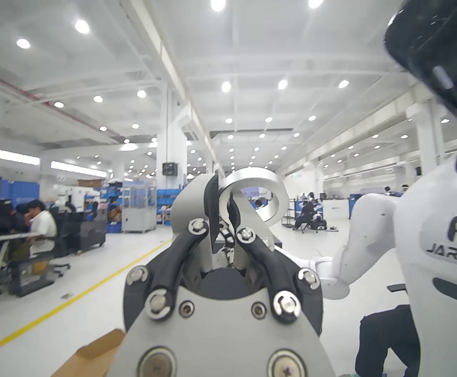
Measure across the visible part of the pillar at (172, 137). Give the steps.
Physical span ≈ 109.7 cm
Endpoints: (157, 137), (186, 137)
Span in pixels = 186 − 157 = 29 px
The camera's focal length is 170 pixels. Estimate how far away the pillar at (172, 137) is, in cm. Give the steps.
Depth = focal length × physical span ÷ span in pixels = 170 × 109.7 ÷ 29 = 643.1 cm
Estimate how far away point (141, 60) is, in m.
4.536
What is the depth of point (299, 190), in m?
7.641
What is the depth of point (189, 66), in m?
5.038
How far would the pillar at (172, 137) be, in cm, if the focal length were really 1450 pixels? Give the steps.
Depth = focal length × physical span ÷ span in pixels = 1450 × 109.7 ÷ 29 = 5485.0 cm
